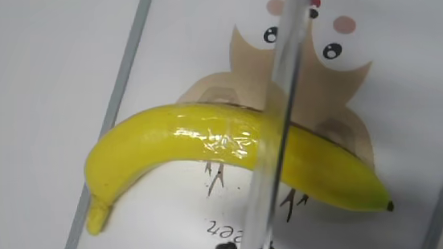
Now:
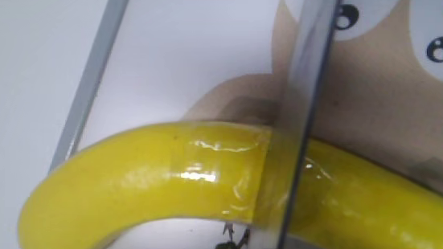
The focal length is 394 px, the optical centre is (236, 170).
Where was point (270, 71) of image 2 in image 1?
[229, 70]
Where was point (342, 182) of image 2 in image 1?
[263, 131]
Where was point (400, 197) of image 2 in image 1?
[296, 138]
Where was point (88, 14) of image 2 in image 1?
[118, 42]
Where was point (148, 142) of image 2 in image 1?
[156, 114]
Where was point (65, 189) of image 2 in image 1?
[112, 142]
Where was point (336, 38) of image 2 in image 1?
[268, 48]
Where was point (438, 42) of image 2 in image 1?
[330, 47]
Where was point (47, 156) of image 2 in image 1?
[98, 129]
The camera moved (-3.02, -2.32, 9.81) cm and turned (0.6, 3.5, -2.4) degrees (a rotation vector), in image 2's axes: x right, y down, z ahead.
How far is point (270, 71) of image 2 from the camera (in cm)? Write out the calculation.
Match in image 1: (229, 70)
Lens distortion: small
Corrected for the turn = (229, 70) rotated by (-0.6, -3.5, 2.4) degrees = (209, 73)
Parallax in x = 209 - 270 = -61 px
Pixels from centre = 209 - 236 = -27 px
Depth = (focal length * move right - pixels from centre * move ahead) / parallax = (394 * (-3.02) - (-27) * 9.81) / (-61) = (-1189.88 - (-264.87)) / (-61) = -925.01 / (-61) = 15.2 cm
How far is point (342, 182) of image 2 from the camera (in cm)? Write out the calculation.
Match in image 1: (263, 131)
Lens distortion: small
Corrected for the turn = (263, 131) rotated by (-0.6, -3.5, 2.4) degrees = (240, 136)
Parallax in x = 240 - 342 = -102 px
Pixels from centre = 240 - 236 = 4 px
Depth = (focal length * move right - pixels from centre * move ahead) / parallax = (394 * (-3.02) - 4 * 9.81) / (-102) = (-1189.88 - 39.24) / (-102) = -1229.12 / (-102) = 12.1 cm
